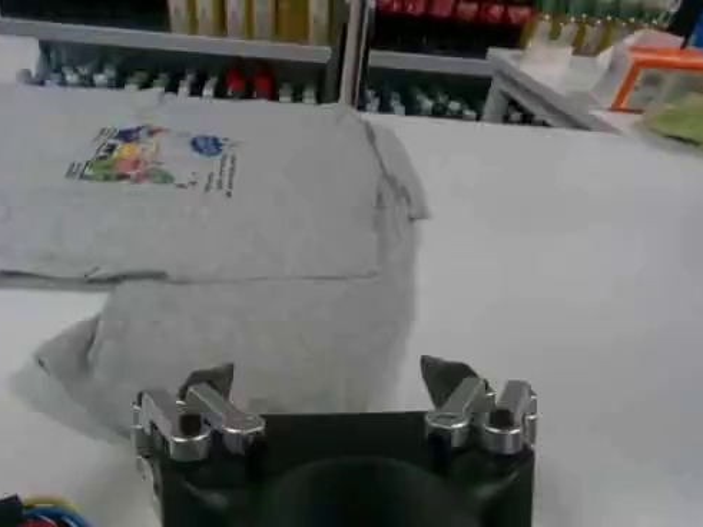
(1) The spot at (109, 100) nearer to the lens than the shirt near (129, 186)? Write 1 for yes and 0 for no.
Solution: 0
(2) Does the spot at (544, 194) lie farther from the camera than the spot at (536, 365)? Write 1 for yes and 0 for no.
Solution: 1
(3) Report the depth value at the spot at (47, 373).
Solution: 23.3 cm
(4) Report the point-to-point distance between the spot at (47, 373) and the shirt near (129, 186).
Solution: 21.0 cm
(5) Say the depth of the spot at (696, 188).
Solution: 57.1 cm
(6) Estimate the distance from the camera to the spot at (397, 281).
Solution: 33.9 cm
